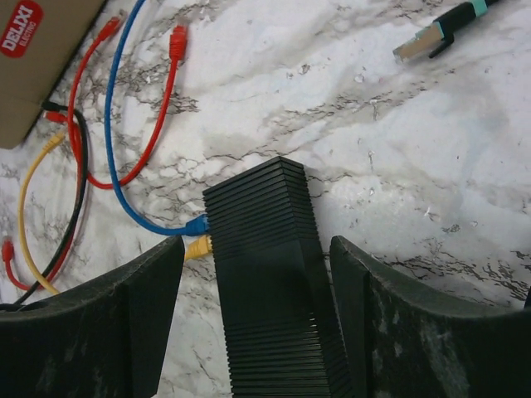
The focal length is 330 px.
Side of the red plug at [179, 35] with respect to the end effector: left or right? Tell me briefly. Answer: The red plug at [179, 35] lies to the gripper's left.
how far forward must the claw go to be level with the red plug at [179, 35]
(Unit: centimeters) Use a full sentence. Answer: Along the gripper's pointing direction, the red plug at [179, 35] lies ahead of the fingertips by 22 centimeters.
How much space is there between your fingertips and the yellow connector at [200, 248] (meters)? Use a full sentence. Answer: The yellow connector at [200, 248] is located 0.09 meters from the end effector's fingertips.
